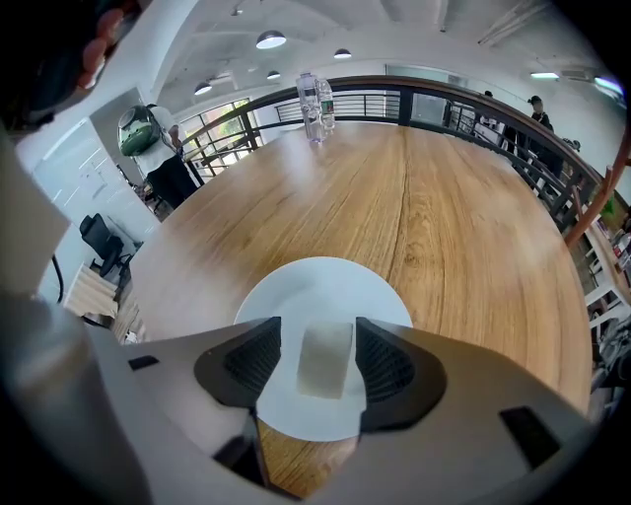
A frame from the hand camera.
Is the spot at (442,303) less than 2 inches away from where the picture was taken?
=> No
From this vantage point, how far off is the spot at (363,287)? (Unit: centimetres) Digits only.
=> 13
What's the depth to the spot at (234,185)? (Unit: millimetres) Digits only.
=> 323
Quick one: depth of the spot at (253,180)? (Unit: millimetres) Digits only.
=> 317
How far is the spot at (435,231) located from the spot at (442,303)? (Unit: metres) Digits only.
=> 0.09
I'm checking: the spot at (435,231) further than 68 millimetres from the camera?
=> Yes
